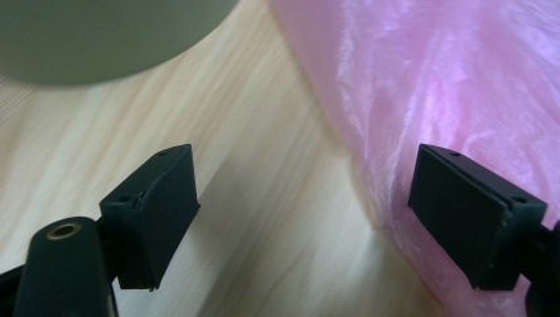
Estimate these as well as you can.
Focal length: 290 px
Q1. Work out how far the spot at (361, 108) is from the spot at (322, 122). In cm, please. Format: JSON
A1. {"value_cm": 1.9}

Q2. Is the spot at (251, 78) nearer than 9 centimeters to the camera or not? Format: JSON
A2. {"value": false}

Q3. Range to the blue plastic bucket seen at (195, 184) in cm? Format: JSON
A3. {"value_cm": null}

